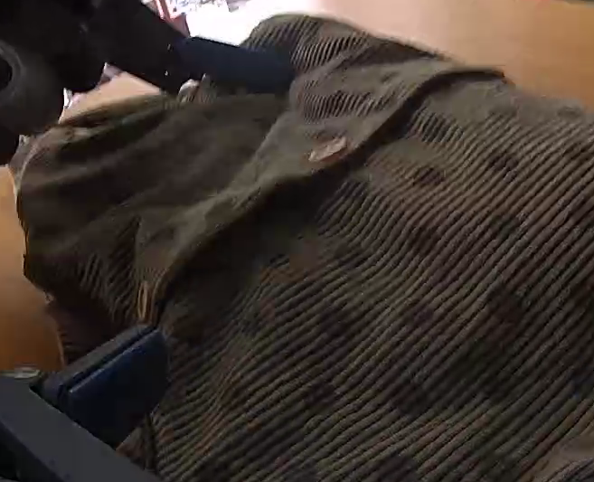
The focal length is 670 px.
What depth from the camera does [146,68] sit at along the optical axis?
306 mm

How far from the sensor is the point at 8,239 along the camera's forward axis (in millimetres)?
362

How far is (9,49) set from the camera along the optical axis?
0.224m

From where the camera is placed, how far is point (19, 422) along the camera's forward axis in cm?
7.8

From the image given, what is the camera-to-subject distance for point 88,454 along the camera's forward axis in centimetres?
7.3

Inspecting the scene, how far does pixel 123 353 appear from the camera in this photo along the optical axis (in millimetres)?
109

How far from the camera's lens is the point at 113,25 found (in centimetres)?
27.9

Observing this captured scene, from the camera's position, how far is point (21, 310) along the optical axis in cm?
30.8
